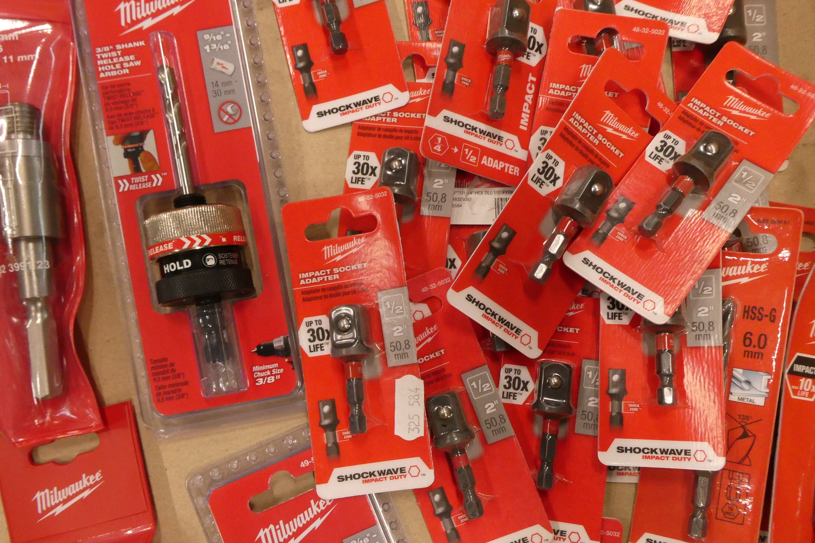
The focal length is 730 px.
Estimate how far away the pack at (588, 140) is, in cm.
28.6
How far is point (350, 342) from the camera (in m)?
0.28
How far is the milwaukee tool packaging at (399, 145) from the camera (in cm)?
29.8
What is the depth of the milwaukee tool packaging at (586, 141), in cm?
28.6
